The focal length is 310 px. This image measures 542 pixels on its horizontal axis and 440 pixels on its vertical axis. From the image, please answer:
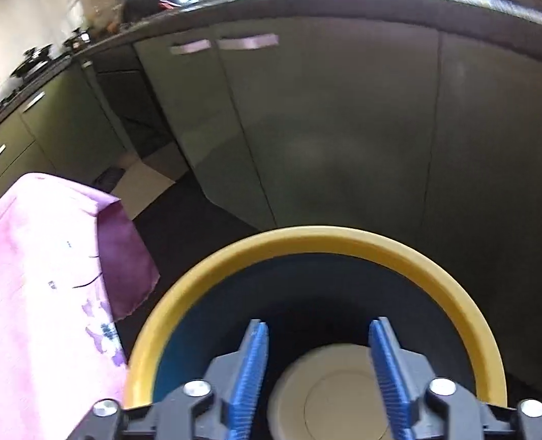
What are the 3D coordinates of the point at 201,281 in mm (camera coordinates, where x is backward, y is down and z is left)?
(-226, 44, 53)

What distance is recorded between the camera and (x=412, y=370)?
7.8 cm

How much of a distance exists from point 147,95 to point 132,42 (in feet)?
0.696

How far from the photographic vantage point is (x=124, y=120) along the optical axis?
4.255ft

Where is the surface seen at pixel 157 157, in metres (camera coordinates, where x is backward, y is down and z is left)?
(-1.326, -0.284, 0.510)

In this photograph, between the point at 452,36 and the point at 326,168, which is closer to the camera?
the point at 452,36

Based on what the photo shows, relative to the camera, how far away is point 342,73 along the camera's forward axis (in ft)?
1.317

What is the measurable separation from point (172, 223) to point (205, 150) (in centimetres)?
43.5

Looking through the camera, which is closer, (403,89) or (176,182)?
(403,89)

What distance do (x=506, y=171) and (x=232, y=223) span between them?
0.931 metres

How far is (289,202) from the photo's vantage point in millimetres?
786

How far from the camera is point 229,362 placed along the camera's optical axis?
0.093 metres

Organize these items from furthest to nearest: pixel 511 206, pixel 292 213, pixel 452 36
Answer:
pixel 292 213, pixel 511 206, pixel 452 36

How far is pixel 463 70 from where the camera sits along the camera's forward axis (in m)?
0.268

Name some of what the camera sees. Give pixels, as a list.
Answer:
- white paper cup (333, 416)

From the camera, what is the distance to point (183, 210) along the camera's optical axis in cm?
127.0

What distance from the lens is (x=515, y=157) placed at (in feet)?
0.917

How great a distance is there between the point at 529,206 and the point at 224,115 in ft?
2.087
